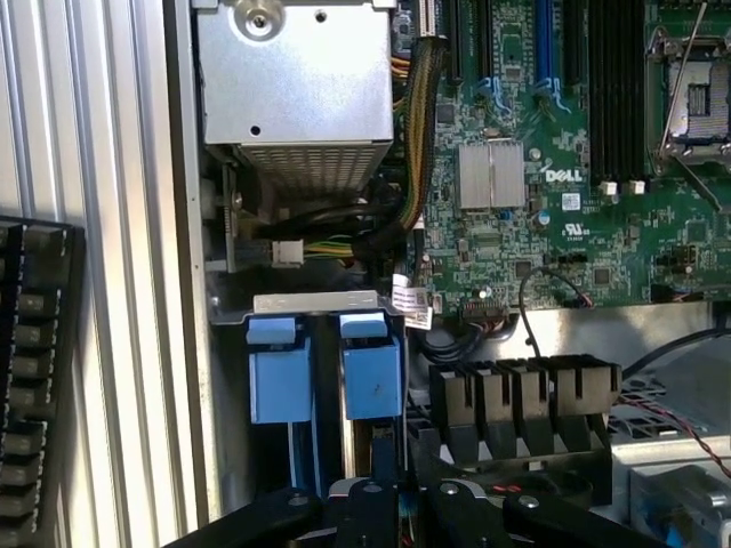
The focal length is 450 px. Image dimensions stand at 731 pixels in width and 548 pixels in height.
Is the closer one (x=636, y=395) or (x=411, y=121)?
(x=411, y=121)

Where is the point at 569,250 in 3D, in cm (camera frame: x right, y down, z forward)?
(14.1, -2.0, 30.8)

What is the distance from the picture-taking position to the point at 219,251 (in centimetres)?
16.7

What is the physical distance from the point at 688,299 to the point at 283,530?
13.20 inches

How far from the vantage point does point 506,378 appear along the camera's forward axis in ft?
0.768

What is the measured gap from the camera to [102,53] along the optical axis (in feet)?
0.966

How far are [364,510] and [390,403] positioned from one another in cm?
7.2

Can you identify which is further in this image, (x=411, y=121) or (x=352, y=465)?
(x=411, y=121)

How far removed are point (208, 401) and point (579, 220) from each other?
0.269 m

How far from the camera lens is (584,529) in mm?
86

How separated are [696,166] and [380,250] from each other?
0.247 meters

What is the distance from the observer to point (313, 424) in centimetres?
19.9

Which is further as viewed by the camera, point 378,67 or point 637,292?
point 637,292

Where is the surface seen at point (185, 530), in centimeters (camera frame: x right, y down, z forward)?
(-13.1, 18.3, 32.5)

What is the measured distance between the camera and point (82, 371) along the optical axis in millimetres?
305

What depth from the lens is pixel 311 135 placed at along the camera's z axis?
0.147 m

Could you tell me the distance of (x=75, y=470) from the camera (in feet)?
1.014
